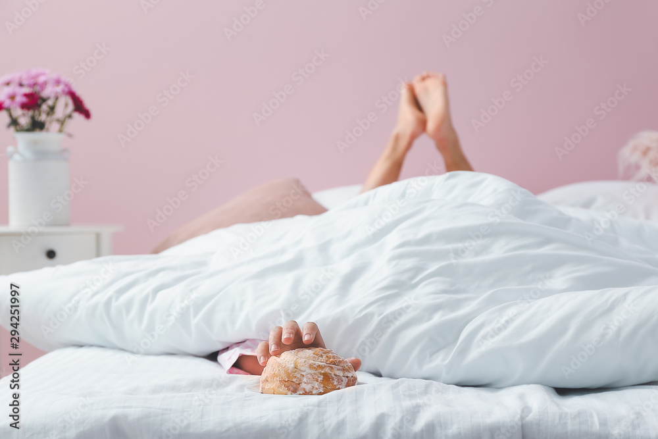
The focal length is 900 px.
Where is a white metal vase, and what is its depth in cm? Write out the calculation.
Position in the image: (38, 180)
Opposite edges: (37, 132), (39, 226)
Size in the image = √((39 − 37)² + (226 − 132)²) = 94 px
True size ≈ 19.7 cm
Depth = focal length × true size / size in the image = 900 × 19.7 / 94 = 188.6 cm
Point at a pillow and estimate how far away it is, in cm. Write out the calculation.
Position in the image: (250, 210)
Opposite edges: (151, 252), (308, 191)
Size in the image = √((308 − 151)² + (252 − 191)²) = 168 px
True size ≈ 35.8 cm
Depth = focal length × true size / size in the image = 900 × 35.8 / 168 = 191.8 cm
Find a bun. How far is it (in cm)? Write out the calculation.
Position in the image: (306, 372)
Opposite edges: (260, 376), (353, 370)
Size in the image = √((353 − 260)² + (376 − 370)²) = 93 px
True size ≈ 12.1 cm
Depth = focal length × true size / size in the image = 900 × 12.1 / 93 = 117.1 cm
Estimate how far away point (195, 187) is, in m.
2.246
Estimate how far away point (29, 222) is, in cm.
189.9
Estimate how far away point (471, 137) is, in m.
2.207
